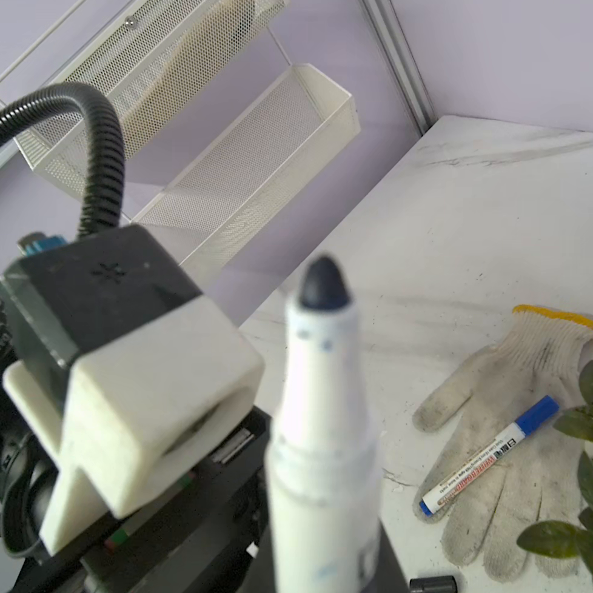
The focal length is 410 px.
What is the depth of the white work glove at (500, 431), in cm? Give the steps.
True size: about 21.8 cm
Edges: (484, 567), (515, 308)
Apparent size = sqrt((515 - 484)^2 + (567 - 308)^2) = 261 px
Distance = focal length * true size / apparent size = 410 * 21.8 / 261 = 34.2 cm
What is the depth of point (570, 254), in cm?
41.8
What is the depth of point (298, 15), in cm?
59.3
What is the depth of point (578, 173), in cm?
46.9
